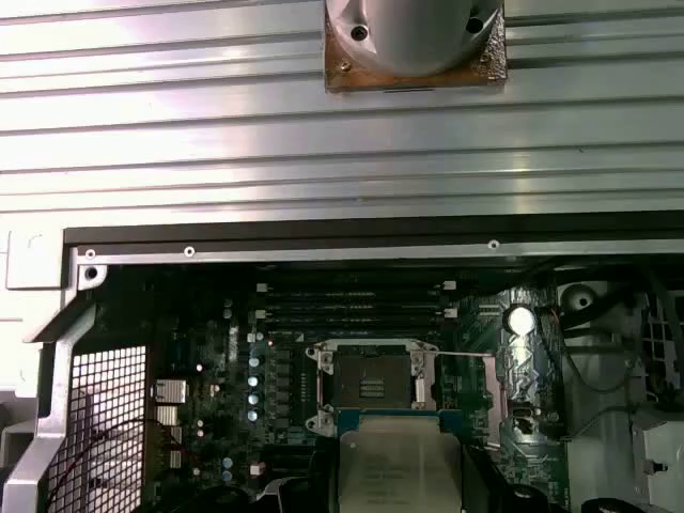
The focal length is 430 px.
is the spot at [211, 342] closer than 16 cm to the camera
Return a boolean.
false

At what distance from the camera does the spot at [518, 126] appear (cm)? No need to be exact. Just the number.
36

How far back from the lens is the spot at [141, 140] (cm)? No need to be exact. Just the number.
39

